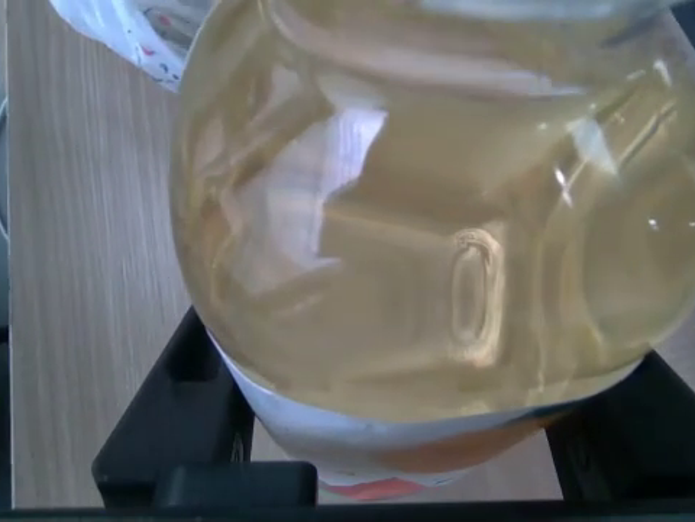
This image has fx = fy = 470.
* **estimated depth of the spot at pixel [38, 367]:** 29.5 centimeters
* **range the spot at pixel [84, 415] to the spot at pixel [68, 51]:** 29.4 centimeters
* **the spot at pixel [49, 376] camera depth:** 29.7 centimeters
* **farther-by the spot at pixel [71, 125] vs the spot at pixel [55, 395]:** 7.1 centimeters
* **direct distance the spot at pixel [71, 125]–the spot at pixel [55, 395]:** 20.6 centimeters
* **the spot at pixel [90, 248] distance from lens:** 34.0 centimeters
